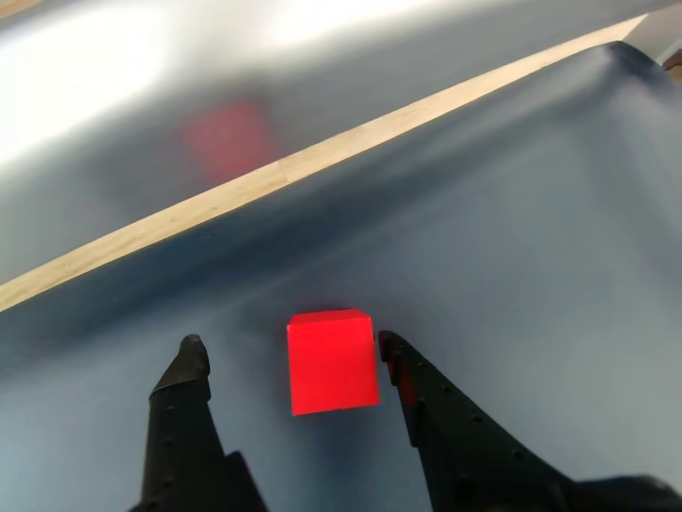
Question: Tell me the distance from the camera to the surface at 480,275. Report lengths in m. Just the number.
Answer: 0.138

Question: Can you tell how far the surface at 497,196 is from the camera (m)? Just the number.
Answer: 0.141

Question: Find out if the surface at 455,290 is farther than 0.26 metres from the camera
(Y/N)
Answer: N

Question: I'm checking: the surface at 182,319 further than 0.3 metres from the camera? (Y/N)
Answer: N

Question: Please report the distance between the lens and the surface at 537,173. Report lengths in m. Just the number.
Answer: 0.142

